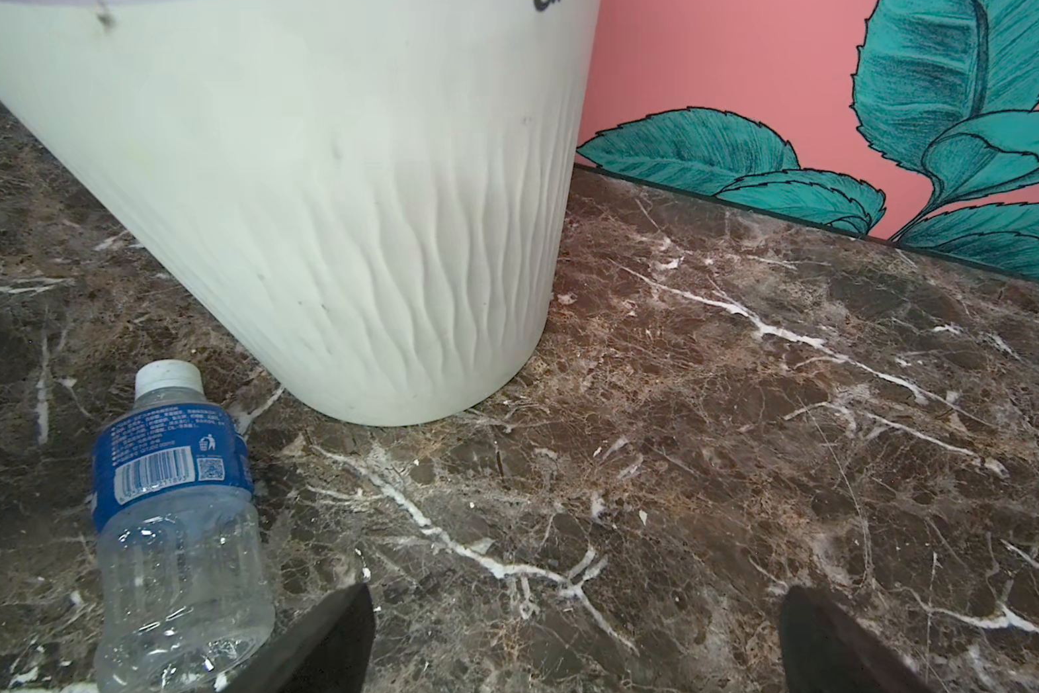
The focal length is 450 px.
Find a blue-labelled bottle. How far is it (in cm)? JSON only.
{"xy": [188, 594], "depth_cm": 19.1}
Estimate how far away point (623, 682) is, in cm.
23.9
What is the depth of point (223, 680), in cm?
22.0
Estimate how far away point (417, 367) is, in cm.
24.5
